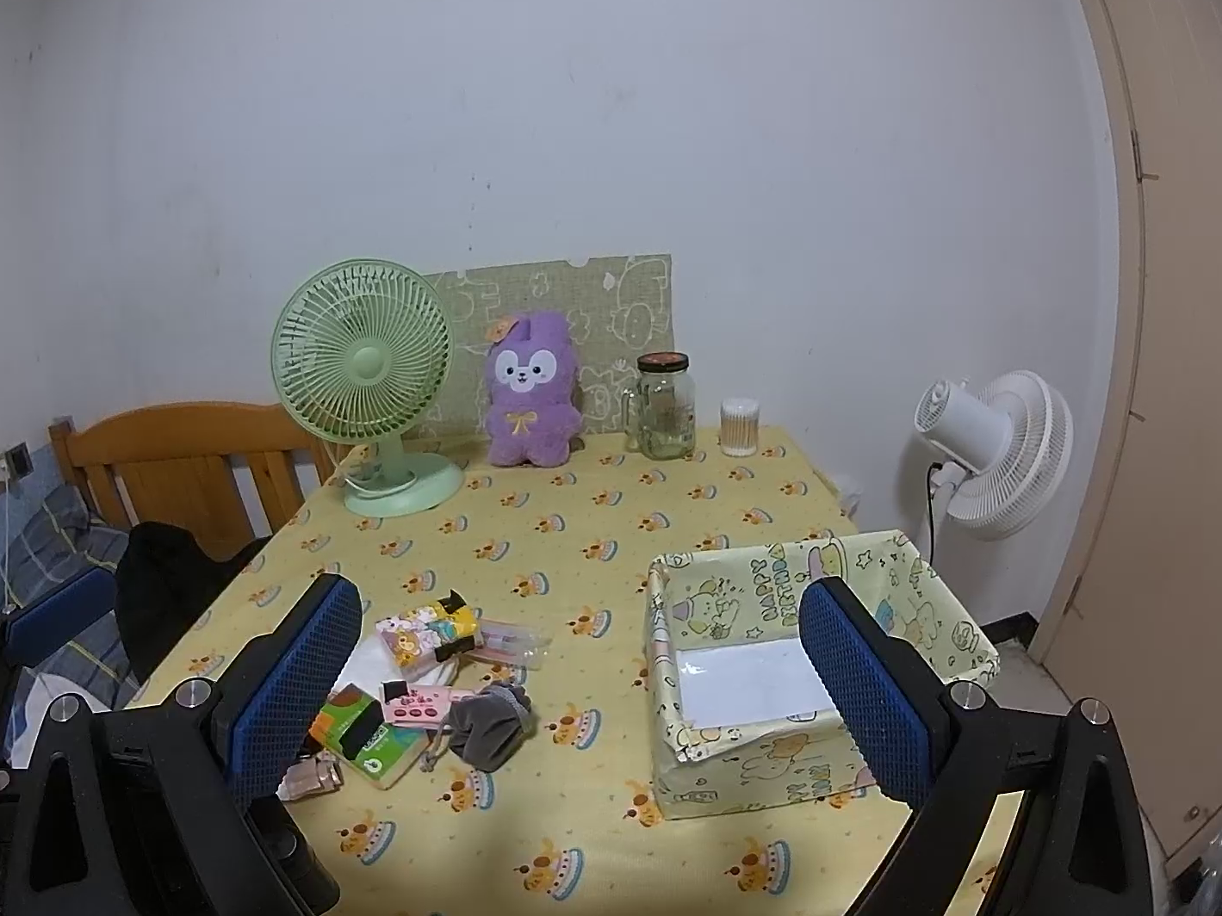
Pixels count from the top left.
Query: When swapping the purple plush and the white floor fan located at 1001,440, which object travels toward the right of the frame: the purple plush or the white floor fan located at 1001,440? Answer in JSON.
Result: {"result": "the purple plush"}
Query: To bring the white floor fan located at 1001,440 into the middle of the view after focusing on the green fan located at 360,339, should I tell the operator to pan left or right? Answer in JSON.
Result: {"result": "right"}
